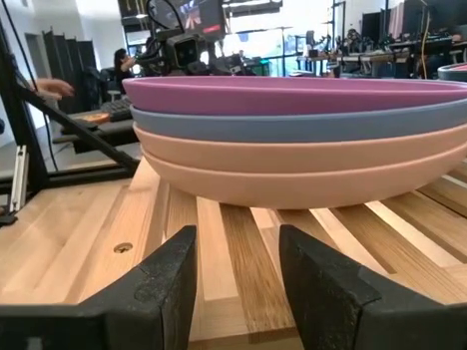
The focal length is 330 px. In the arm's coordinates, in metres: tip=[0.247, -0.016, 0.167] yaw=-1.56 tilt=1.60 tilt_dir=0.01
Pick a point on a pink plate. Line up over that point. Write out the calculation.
Pink plate: at (188, 95)
Spot straight below the gripper: (244, 288)
Gap right in the picture ≈ -0.016 m
Gap up in the picture ≈ 0.039 m
Picture right, in the arm's axes = (cos(yaw), sin(yaw)) = (cos(-1.56), sin(-1.56)) = (0.011, -1.000)
Picture up, in the arm's axes = (-sin(yaw), cos(yaw)) = (1.000, 0.011)
Move = gap right × picture right + gap up × picture up = -0.016 × (0.011, -1.000) + 0.039 × (1.000, 0.011) = (0.039, 0.016) m
Goal = tip + move = (0.247, -0.016) + (0.039, 0.016) = (0.286, 0.000) m
Length of the move = √(0.039² + 0.016²) = 0.042 m
Lined up to begin with (within 0.02 m)? 0.042 ≥ 0.02, so no
